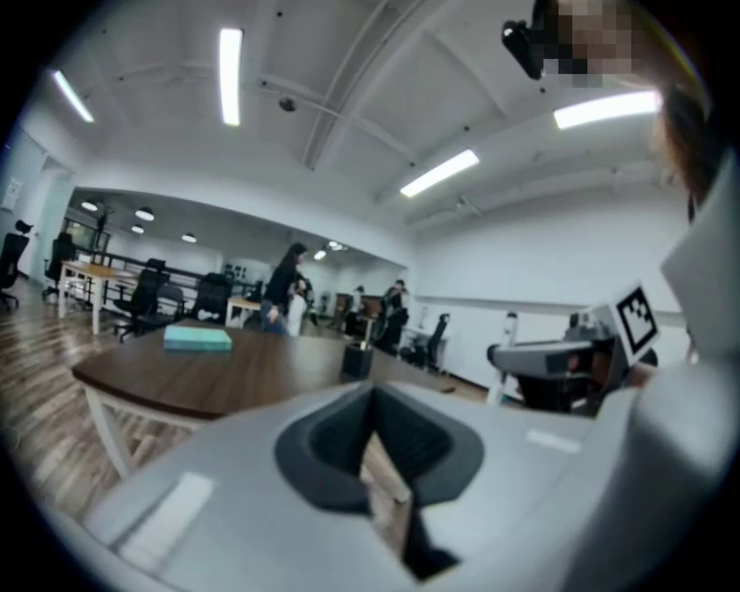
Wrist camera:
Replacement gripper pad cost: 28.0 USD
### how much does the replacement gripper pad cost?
28.0 USD

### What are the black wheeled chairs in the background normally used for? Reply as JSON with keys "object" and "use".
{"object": "office chair", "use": "sitting at a desk"}

### Which of pixel [398, 261] and the pen holder @ [357, 361] is at the greater distance from the camera?
Pixel [398, 261].

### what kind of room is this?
An open office or lab space

### How far back from pixel [464, 200] is pixel [453, 231] along the optical axis? A rough figure will do. Don't use digits.
Ninety-six centimetres.

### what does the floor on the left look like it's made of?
It looks like wood planks or a wood-effect laminate.

